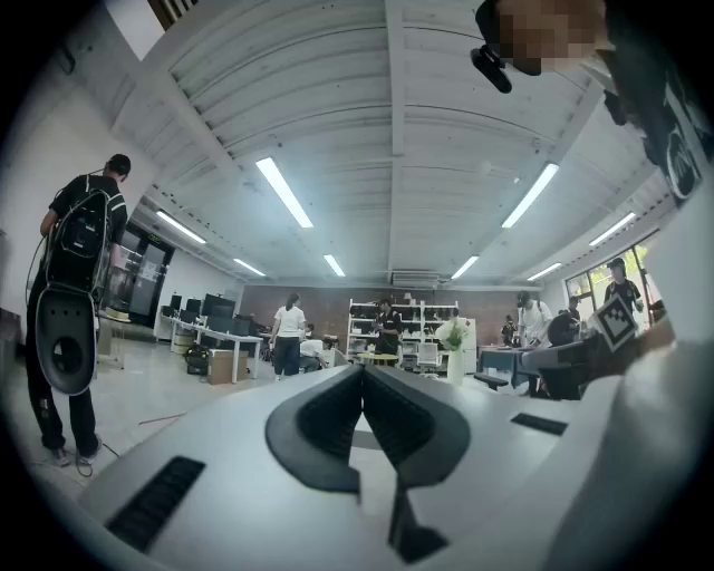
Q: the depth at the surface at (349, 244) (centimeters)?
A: 356.6 cm
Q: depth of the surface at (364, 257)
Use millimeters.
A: 4093 mm
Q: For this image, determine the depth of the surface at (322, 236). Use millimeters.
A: 3316 mm
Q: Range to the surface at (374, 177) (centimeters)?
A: 193.2 cm
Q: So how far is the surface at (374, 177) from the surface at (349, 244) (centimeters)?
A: 175.6 cm
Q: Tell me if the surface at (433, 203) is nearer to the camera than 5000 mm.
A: yes
